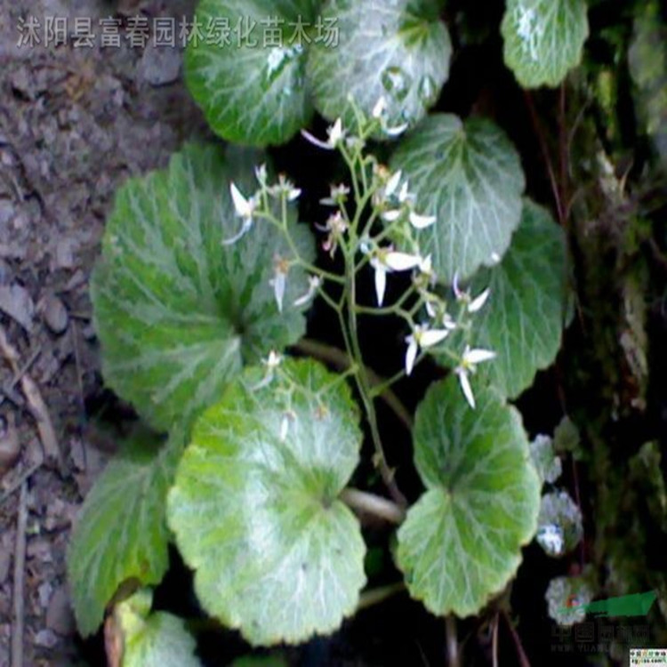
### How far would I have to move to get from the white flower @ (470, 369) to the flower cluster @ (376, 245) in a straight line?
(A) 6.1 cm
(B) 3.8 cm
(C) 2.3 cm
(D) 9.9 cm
B

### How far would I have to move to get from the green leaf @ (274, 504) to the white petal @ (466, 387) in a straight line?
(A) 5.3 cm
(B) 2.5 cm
A

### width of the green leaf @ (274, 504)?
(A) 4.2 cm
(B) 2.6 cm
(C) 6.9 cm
A

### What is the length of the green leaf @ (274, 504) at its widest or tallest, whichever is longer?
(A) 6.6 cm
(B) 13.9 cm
A

